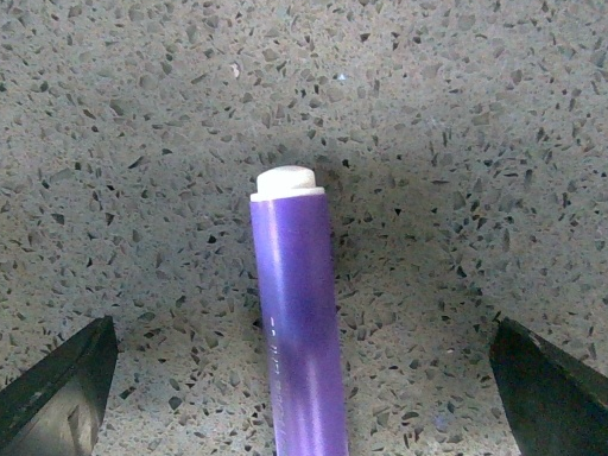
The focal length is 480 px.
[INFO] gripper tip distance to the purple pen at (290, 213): 29 millimeters
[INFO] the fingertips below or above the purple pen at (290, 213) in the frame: below
